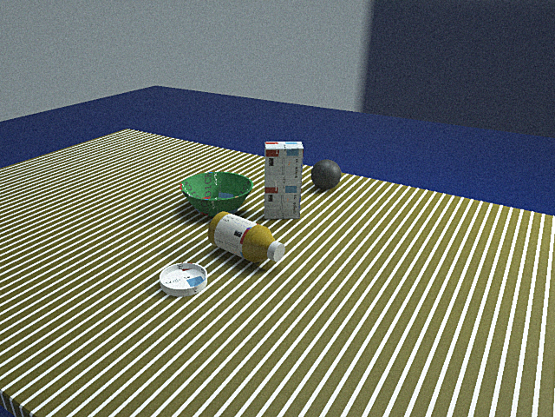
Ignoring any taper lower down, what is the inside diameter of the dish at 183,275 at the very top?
roughly 68 mm

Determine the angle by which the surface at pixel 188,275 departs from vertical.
roughly 90 deg

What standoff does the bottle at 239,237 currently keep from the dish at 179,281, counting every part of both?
roughly 58 mm

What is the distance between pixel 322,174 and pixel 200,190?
roughly 261 mm

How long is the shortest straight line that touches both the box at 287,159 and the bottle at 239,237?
roughly 95 mm

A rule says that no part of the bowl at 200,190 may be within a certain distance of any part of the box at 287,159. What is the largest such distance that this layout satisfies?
roughly 22 mm

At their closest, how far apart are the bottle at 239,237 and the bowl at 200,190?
roughly 59 mm

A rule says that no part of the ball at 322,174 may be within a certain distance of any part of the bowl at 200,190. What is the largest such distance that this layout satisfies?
roughly 147 mm

